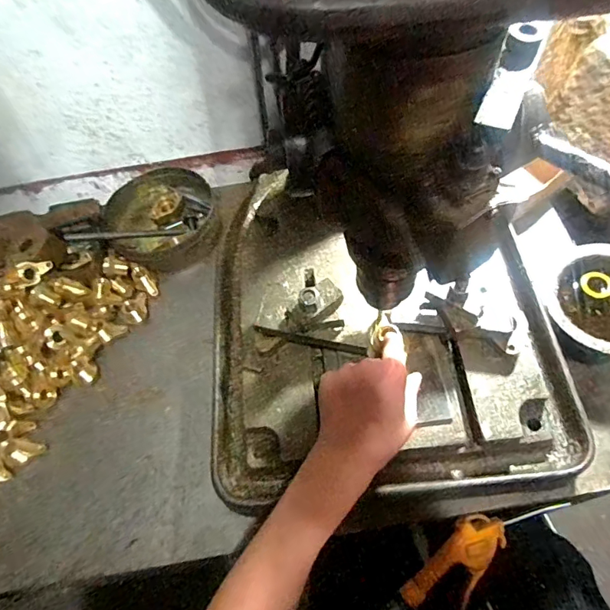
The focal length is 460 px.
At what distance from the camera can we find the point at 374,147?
0.813 ft

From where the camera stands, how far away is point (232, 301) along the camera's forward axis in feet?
1.860

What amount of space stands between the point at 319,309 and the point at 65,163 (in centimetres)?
116.7

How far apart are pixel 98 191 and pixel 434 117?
4.581 ft

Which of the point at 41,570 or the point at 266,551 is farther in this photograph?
the point at 41,570

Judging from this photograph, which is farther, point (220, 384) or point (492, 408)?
point (220, 384)

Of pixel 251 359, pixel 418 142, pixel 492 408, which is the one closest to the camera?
pixel 418 142

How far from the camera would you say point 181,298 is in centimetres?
63.3

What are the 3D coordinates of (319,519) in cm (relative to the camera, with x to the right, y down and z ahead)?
(1.1, 16.2, 35.0)

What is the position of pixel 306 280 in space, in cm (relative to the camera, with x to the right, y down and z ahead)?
(0.1, -2.9, 54.3)

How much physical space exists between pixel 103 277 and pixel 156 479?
26.1 cm

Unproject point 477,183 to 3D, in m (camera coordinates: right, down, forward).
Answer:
(0.087, -0.062, 0.235)

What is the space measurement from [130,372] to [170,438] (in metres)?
0.107

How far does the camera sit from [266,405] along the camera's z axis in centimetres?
47.2

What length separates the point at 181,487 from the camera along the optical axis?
51.8 cm

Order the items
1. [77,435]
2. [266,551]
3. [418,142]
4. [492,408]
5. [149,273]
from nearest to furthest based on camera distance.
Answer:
[418,142]
[266,551]
[492,408]
[77,435]
[149,273]

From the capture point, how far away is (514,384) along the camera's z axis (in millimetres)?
459

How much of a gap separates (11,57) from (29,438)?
3.104ft

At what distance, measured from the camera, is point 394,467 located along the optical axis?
0.459 m

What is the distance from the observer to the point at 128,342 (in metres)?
0.605

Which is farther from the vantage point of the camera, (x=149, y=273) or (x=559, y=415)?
(x=149, y=273)

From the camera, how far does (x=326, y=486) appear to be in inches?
14.06

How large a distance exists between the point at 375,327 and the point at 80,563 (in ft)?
1.287
